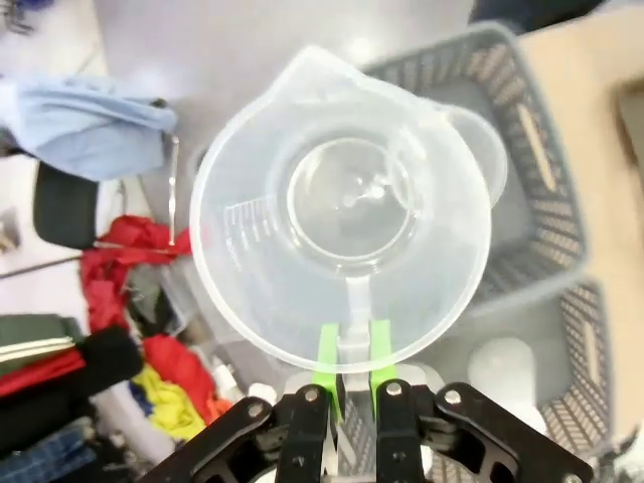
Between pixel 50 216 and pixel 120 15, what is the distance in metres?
1.126

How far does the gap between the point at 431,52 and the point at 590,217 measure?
0.273 meters

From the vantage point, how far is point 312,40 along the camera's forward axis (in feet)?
4.105

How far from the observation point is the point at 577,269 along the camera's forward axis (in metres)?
0.251

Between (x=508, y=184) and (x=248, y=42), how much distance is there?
1.314m

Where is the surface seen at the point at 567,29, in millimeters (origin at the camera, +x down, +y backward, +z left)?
(-261, -312, -291)

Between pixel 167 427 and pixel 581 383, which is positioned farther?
pixel 167 427

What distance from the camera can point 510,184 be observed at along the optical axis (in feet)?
1.190

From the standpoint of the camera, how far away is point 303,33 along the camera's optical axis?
49.32 inches

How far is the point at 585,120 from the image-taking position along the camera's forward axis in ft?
1.087

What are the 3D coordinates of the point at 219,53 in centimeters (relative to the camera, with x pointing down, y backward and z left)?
(-80.5, -133.5, 43.7)

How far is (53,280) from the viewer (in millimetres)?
1722

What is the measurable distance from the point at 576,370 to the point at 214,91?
149.1 centimetres

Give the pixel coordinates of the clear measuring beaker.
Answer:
(343, 211)

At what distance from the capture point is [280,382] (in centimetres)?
146.8

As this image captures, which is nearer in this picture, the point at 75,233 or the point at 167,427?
the point at 75,233

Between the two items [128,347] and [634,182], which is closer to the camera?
[634,182]

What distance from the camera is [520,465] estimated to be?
0.067m
